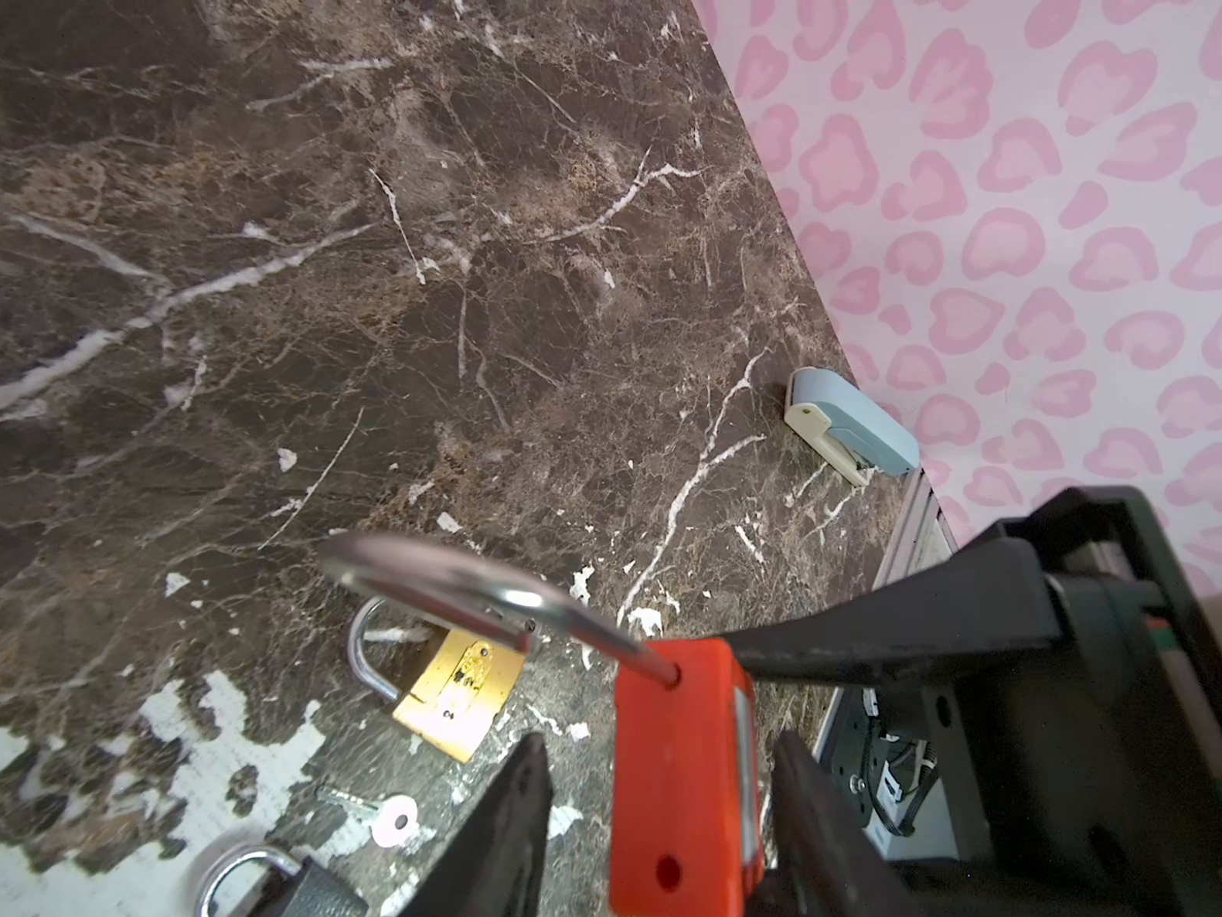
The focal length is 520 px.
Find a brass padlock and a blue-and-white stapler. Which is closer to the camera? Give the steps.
Brass padlock: pixel (453, 700), depth ~ 21.6 cm
Blue-and-white stapler: pixel (834, 417), depth ~ 45.2 cm
Depths: 21.6 < 45.2
Answer: brass padlock
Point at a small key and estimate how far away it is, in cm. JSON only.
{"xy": [391, 816], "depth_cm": 20.8}
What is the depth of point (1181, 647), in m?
0.098
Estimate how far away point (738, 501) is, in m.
0.399
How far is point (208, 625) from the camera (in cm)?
18.1
